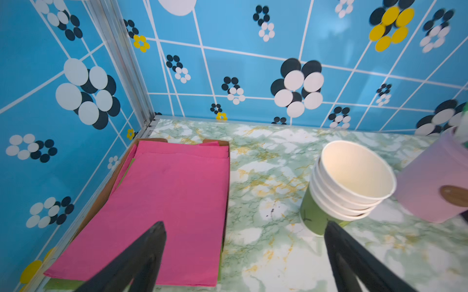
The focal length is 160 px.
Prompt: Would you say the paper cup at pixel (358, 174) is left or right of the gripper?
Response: right

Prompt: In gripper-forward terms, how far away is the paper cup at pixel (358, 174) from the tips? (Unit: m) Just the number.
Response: 0.129

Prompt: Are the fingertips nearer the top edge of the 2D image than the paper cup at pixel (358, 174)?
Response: no

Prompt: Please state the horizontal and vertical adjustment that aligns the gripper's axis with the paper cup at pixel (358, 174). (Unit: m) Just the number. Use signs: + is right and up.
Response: (0.172, -0.067)

